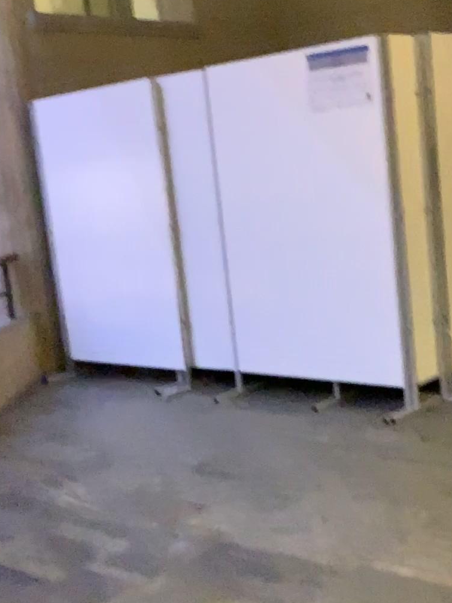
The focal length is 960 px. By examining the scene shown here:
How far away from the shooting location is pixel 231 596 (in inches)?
124

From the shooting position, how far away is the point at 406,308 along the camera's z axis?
4.87m

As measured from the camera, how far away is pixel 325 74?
495 centimetres

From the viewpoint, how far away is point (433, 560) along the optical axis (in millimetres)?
3231

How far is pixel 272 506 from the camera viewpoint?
3.96 meters

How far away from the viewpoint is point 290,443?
4.80 metres

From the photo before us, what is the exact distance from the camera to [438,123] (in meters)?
4.85

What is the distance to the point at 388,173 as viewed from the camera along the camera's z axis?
478 centimetres

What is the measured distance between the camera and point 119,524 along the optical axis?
3962 millimetres
